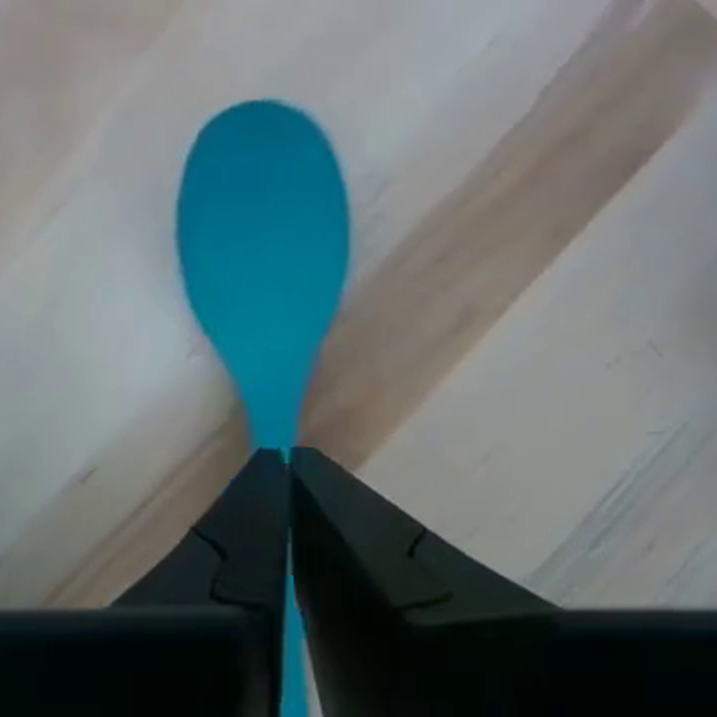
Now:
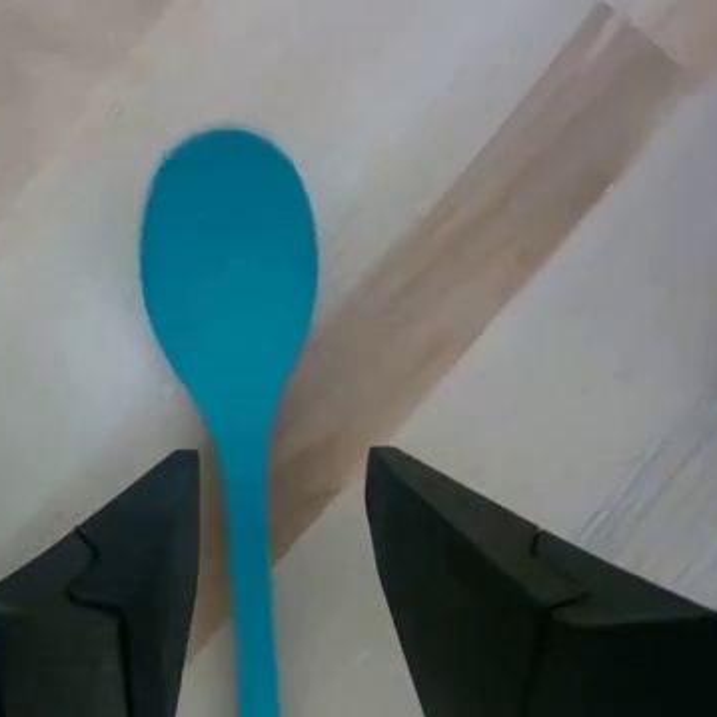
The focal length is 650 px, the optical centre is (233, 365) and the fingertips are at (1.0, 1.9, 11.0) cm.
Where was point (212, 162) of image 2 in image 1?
[247, 133]
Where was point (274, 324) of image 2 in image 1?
[307, 294]
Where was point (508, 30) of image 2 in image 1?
out of view
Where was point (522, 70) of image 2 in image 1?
[564, 37]
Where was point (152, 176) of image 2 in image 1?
[190, 149]
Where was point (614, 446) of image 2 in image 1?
[628, 425]
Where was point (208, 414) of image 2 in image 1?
[240, 380]
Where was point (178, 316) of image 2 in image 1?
[213, 284]
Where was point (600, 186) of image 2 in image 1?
[639, 157]
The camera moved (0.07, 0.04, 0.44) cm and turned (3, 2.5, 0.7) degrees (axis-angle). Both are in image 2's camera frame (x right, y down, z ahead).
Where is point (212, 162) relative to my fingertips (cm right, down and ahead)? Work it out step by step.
In image 1: (247, 133)
Lens distortion: small, but the shift is too small to rely on once the turn is undone
Depth ≈ 12.6 cm
Right of the camera = (x - centre x) × depth / focal length = (212 - 233) × 12.6 / 650 = -0.4 cm
Down from the camera = (y - centre y) × depth / focal length = (162 - 365) × 12.6 / 650 = -3.9 cm
Offset = (right, down, depth) - fingertips = (-0.4, -3.9, 12.6) - (1.0, 1.9, 11.0) = (-1.4, -5.8, 1.6) cm
Between the fingers? no
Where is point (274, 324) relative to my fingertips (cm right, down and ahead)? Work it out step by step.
In image 1: (307, 294)
Lens distortion: small
With the camera's turn undone = (307, 294) rotated by (-3, -2.5, -0.7) degrees = (277, 328)
Shift in y = 328 - 324 = 4 px, too small to triangulate
Depth ≈ 12.9 cm
Right of the camera = (x - centre x) × depth / focal length = (274 - 233) × 12.9 / 650 = 0.8 cm
Down from the camera = (y - centre y) × depth / focal length = (324 - 365) × 12.9 / 650 = -0.8 cm
Offset = (right, down, depth) - fingertips = (0.8, -0.8, 12.9) - (1.0, 1.9, 11.0) = (-0.2, -2.7, 1.9) cm
Between the fingers? no
